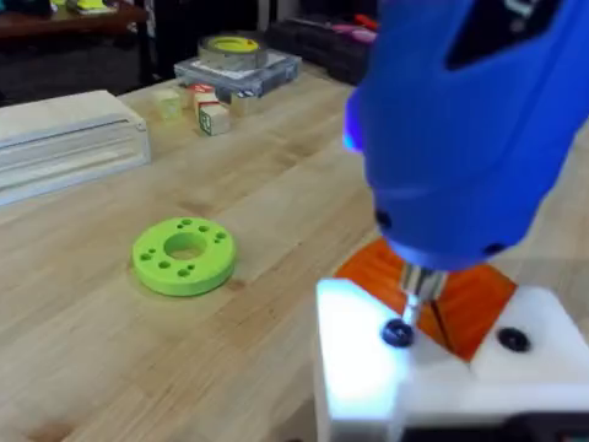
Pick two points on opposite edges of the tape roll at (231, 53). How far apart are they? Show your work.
Physical size: about 10.7 cm
Edges: (199, 52), (265, 52)
Size in pixels = 265 - 199 = 66 px
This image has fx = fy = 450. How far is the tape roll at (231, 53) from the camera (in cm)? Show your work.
Distance from the camera = focal length * physical size / size in pixels = 450 * 10.7 / 66 = 73.0 cm
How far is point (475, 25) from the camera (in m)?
0.075
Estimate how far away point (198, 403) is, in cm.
30.3
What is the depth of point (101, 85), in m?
2.850
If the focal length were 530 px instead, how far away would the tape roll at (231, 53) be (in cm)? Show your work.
Distance from the camera = focal length * physical size / size in pixels = 530 * 10.7 / 66 = 85.9 cm
